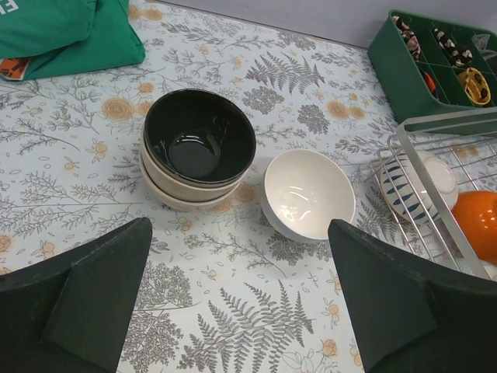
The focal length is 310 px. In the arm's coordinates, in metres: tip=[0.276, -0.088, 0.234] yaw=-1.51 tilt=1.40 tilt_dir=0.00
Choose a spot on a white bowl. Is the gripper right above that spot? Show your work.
White bowl: pixel (307, 193)
Spot straight below the gripper: (180, 297)
Error right in the image ≈ 0.146 m
Error up in the image ≈ 0.132 m
Image right, in the arm's axes = (cos(yaw), sin(yaw)) = (cos(-1.51), sin(-1.51)) = (0.061, -0.998)
Image up, in the arm's axes = (-sin(yaw), cos(yaw)) = (0.998, 0.061)
Move = error right * image right + error up * image up = 0.146 * (0.061, -0.998) + 0.132 * (0.998, 0.061) = (0.141, -0.138) m
New position = tip + move = (0.276, -0.088) + (0.141, -0.138) = (0.417, -0.226) m
Distance to move = sqrt(0.141^2 + (-0.138)^2) = 0.197 m
Lined up (within 0.02 m)? 0.197 >= 0.02, so no
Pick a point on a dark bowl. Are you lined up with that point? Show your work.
Dark bowl: pixel (199, 136)
Spot straight below the gripper: (180, 297)
Error right in the image ≈ -0.006 m (measured in the arm's xy plane; from this camera angle, the point appears right of the landing spot)
Error up in the image ≈ 0.163 m
Image right, in the arm's axes = (cos(yaw), sin(yaw)) = (cos(-1.51), sin(-1.51)) = (0.061, -0.998)
Image up, in the arm's axes = (-sin(yaw), cos(yaw)) = (0.998, 0.061)
Move = error right * image right + error up * image up = -0.006 * (0.061, -0.998) + 0.163 * (0.998, 0.061) = (0.162, 0.016) m
New position = tip + move = (0.276, -0.088) + (0.162, 0.016) = (0.438, -0.072) m
Distance to move = sqrt(0.162^2 + 0.016^2) = 0.163 m
Lined up (within 0.02 m)? 0.163 >= 0.02, so no
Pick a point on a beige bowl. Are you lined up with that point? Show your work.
Beige bowl: pixel (175, 188)
Spot straight below the gripper: (180, 297)
Error right in the image ≈ -0.026 m
Error up in the image ≈ 0.084 m
Image right, in the arm's axes = (cos(yaw), sin(yaw)) = (cos(-1.51), sin(-1.51)) = (0.061, -0.998)
Image up, in the arm's axes = (-sin(yaw), cos(yaw)) = (0.998, 0.061)
Move = error right * image right + error up * image up = -0.026 * (0.061, -0.998) + 0.084 * (0.998, 0.061) = (0.082, 0.031) m
New position = tip + move = (0.276, -0.088) + (0.082, 0.031) = (0.358, -0.057) m
Distance to move = sqrt(0.082^2 + 0.031^2) = 0.088 m
Lined up (within 0.02 m)? 0.088 >= 0.02, so no
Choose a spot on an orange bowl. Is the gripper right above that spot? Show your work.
Orange bowl: pixel (475, 209)
Spot straight below the gripper: (180, 297)
Error right in the image ≈ 0.387 m
Error up in the image ≈ 0.127 m
Image right, in the arm's axes = (cos(yaw), sin(yaw)) = (cos(-1.51), sin(-1.51)) = (0.061, -0.998)
Image up, in the arm's axes = (-sin(yaw), cos(yaw)) = (0.998, 0.061)
Move = error right * image right + error up * image up = 0.387 * (0.061, -0.998) + 0.127 * (0.998, 0.061) = (0.150, -0.378) m
New position = tip + move = (0.276, -0.088) + (0.150, -0.378) = (0.426, -0.466) m
Distance to move = sqrt(0.150^2 + (-0.378)^2) = 0.407 m
Lined up (within 0.02 m)? 0.407 >= 0.02, so no
